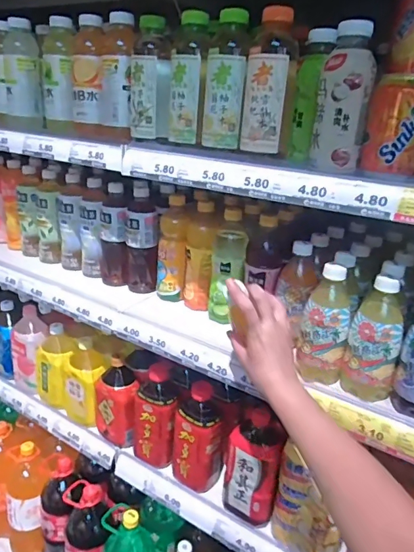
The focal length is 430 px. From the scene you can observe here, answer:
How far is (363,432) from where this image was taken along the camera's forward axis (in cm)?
57.2

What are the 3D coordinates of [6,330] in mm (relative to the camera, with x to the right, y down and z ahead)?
(-495, 135, 1048)

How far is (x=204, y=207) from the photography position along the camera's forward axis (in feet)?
2.48

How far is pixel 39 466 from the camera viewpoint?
1.01 meters

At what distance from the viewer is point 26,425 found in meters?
1.12

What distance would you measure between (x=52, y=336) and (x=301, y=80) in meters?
0.74

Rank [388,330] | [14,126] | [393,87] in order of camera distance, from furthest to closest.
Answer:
[14,126] → [388,330] → [393,87]

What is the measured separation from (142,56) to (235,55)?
0.16 meters

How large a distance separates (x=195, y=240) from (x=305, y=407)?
1.187 ft

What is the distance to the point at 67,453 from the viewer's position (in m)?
1.08

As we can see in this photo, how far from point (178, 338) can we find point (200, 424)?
17.0 cm

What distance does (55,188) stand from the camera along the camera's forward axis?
92.0 centimetres

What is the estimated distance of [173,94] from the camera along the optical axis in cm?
61.5

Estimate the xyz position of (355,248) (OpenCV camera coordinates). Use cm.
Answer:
(23.9, -4.4, 69.0)

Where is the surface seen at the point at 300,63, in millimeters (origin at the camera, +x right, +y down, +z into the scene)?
(121, -274, 546)

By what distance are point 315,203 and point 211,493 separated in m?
0.58

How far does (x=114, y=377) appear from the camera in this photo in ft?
2.88

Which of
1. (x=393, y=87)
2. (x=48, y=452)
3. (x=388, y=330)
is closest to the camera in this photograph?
(x=393, y=87)

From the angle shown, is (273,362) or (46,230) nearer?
(273,362)

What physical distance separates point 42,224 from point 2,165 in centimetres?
20.0

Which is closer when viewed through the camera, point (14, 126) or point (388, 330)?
point (388, 330)

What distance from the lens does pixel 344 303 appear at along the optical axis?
603 millimetres

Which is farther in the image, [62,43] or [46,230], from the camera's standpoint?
[46,230]
